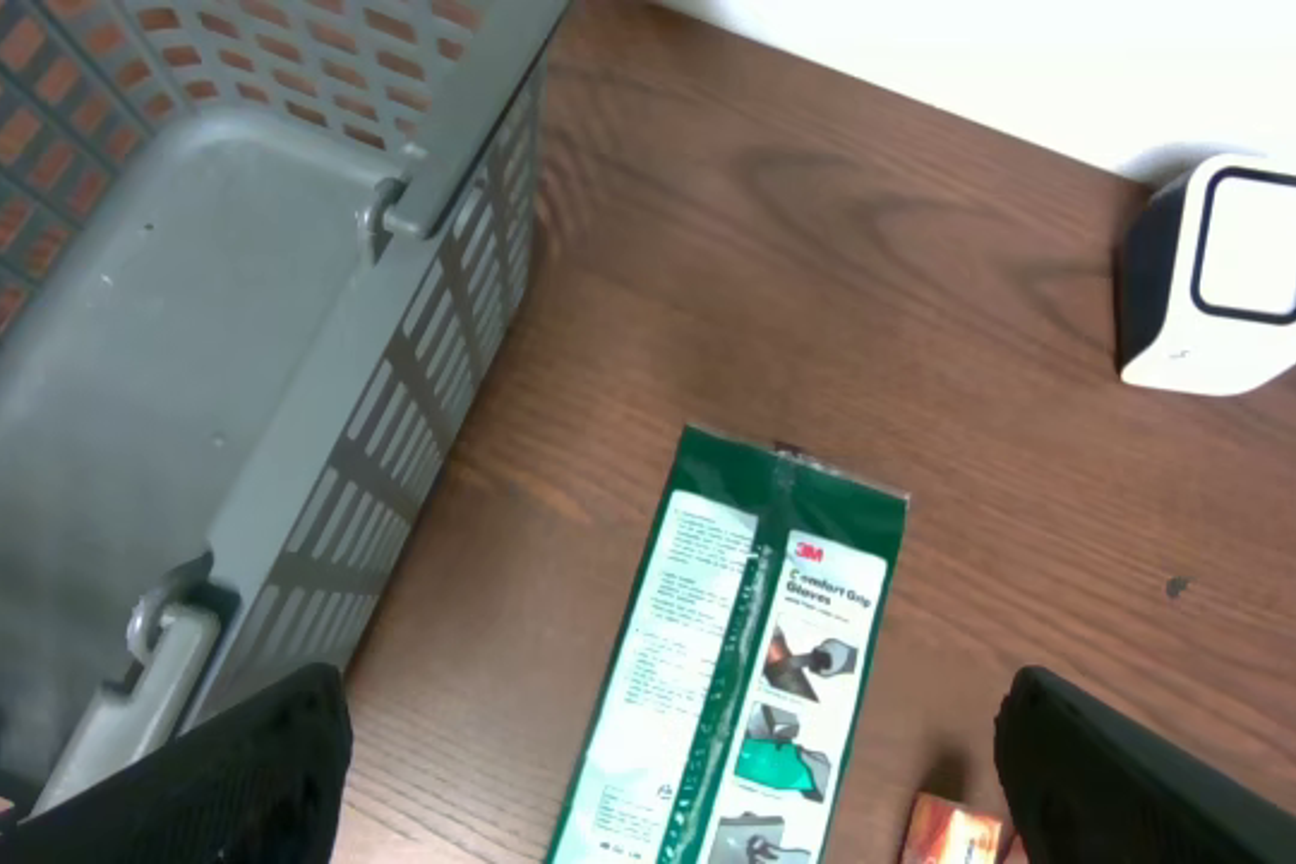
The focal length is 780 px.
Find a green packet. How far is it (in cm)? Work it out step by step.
Location: (714, 759)
Endpoints: (618, 642), (857, 714)
Span in pixels = sqrt((857 - 618)^2 + (714 - 642)^2) = 250 px
Actual span: about 13.5 cm
Depth = focal length * actual span / span in pixels = 780 * 13.5 / 250 = 42.1 cm
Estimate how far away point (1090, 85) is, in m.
0.478
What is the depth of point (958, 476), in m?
0.469
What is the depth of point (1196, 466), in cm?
48.5
